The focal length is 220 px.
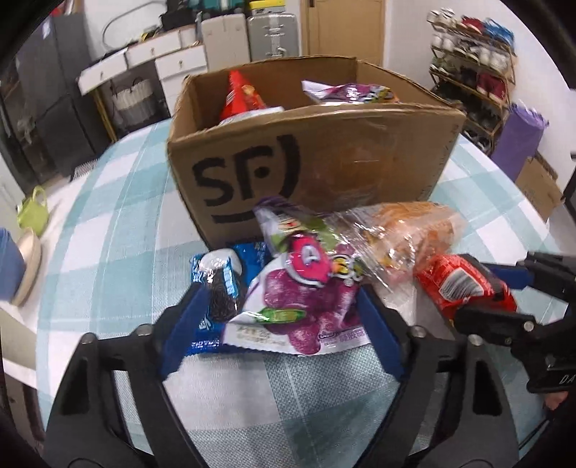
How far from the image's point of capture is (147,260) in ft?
0.61

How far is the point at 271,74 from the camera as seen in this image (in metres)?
0.21

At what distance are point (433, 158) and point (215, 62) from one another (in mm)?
1729

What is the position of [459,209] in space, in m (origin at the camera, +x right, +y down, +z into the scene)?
(0.189, -0.017, 0.181)

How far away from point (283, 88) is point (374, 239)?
0.660 feet

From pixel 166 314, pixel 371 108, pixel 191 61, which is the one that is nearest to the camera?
pixel 166 314

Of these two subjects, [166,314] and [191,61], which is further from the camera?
[191,61]

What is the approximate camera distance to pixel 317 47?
6.249 feet

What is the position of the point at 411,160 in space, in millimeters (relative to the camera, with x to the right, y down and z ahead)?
(100, -50, 146)

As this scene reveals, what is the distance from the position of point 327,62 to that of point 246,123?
0.674ft

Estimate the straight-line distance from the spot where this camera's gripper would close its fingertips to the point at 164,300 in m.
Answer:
0.11

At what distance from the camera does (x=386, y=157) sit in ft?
0.45

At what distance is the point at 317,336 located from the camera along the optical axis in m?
0.11

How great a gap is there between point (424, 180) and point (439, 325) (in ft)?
0.42

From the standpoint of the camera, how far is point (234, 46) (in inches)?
47.78

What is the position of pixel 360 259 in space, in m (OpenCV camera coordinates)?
(0.041, 0.018, 0.111)

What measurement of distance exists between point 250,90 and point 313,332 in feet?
0.68

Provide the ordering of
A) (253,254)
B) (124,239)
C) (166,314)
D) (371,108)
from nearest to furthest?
1. (166,314)
2. (371,108)
3. (253,254)
4. (124,239)

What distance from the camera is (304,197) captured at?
0.15 metres

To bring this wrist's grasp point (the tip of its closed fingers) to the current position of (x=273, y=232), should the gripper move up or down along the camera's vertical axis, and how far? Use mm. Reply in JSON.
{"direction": "up", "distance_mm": 31}

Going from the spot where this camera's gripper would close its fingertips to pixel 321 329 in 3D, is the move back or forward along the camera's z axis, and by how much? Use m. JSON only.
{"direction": "back", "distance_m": 0.020}

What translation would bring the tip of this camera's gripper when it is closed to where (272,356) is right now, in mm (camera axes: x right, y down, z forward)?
(-6, 53, 0)

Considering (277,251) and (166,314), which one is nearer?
(166,314)

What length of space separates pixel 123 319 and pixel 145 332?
0.425ft

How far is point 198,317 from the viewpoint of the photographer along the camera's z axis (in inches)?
3.78

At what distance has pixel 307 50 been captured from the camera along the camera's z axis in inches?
75.25
